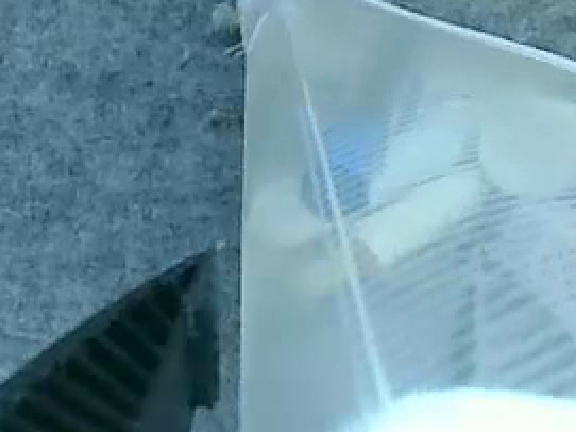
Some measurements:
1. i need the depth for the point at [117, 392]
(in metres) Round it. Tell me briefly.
Looking through the camera, the point at [117, 392] is about 0.11 m away.
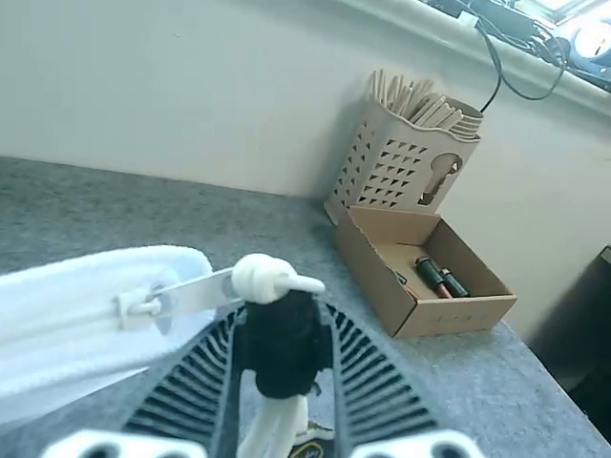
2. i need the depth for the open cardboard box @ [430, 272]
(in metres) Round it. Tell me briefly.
Looking through the camera, the open cardboard box @ [430, 272] is about 0.53 m away.
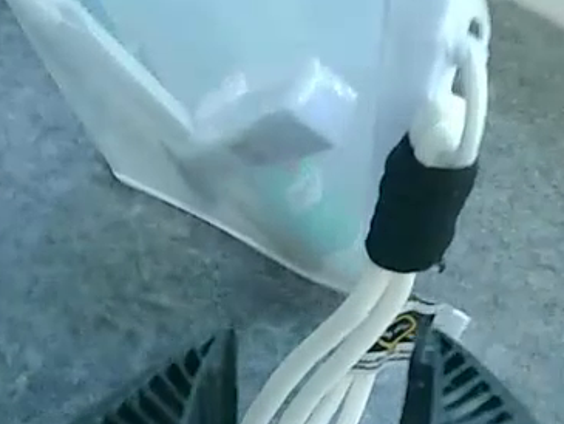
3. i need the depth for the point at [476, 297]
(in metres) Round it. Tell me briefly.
Looking through the camera, the point at [476, 297] is about 0.28 m away.
